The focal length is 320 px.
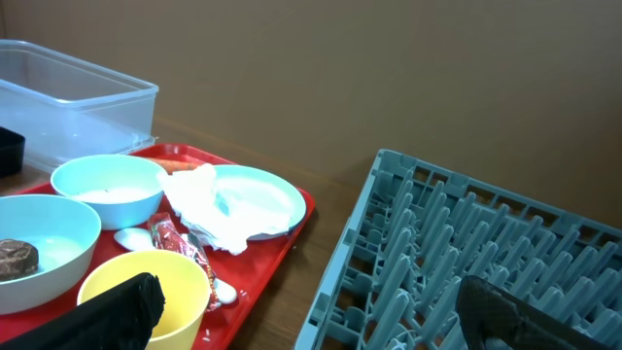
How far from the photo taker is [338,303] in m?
0.348

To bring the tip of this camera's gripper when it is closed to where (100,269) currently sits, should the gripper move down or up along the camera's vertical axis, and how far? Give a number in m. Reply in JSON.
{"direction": "down", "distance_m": 0.028}

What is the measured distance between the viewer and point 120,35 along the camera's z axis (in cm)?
67.1

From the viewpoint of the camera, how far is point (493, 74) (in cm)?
49.1

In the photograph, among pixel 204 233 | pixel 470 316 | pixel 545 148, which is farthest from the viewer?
pixel 545 148

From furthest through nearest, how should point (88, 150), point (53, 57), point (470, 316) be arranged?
1. point (53, 57)
2. point (88, 150)
3. point (470, 316)

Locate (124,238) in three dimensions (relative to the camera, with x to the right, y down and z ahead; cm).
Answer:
(-19.7, 6.9, 33.7)

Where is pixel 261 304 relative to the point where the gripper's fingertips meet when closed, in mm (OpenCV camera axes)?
(-47, 100, 229)

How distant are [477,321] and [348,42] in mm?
527

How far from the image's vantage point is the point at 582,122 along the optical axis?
0.478 meters

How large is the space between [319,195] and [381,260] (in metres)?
0.187

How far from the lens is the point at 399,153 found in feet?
1.869

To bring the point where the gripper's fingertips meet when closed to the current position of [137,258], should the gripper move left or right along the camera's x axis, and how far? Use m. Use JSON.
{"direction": "left", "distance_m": 0.123}

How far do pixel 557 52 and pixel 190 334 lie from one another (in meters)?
0.581

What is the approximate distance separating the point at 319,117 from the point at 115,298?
0.552 m

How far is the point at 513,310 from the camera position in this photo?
0.230 ft

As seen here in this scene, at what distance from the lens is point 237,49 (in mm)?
603

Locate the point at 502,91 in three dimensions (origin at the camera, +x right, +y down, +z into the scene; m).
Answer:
(0.309, -0.131, 0.495)

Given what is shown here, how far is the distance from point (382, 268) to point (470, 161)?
0.955 feet

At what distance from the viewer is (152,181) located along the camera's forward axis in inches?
16.48

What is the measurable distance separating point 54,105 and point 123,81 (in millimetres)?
182

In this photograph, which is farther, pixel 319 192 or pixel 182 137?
pixel 182 137

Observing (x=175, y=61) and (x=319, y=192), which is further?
(x=175, y=61)

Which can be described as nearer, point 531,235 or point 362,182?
point 531,235

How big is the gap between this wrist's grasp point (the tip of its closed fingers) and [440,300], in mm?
261

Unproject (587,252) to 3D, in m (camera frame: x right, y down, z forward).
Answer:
(0.413, 0.115, 0.461)

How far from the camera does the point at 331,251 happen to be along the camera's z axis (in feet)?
1.424
